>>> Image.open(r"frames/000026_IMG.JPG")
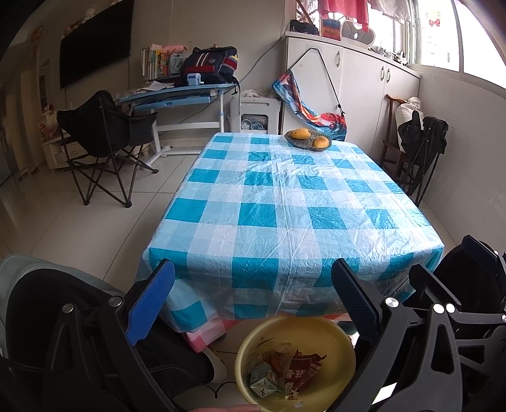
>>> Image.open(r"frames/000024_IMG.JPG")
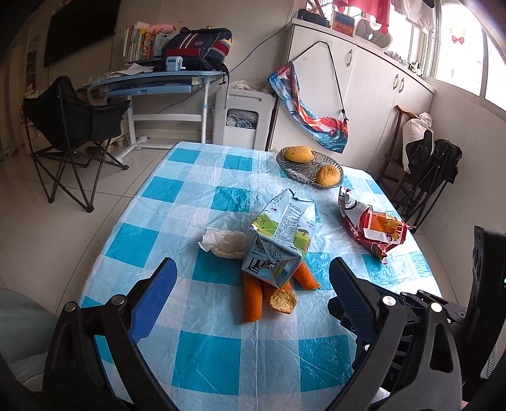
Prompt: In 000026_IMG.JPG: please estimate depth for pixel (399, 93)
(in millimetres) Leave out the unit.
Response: 1046

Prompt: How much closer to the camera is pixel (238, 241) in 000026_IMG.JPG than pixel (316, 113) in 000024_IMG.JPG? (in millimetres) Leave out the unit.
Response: 828

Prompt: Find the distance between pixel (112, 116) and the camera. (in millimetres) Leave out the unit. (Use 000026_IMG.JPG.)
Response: 707

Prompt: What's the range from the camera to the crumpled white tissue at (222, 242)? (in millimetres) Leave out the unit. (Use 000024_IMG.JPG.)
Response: 211

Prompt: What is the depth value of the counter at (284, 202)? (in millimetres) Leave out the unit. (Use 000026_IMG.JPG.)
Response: 321

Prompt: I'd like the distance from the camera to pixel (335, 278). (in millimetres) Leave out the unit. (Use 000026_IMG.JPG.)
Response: 103

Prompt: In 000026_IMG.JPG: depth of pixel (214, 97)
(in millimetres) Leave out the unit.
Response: 1109

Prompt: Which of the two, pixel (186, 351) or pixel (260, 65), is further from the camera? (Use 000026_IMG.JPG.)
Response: pixel (260, 65)

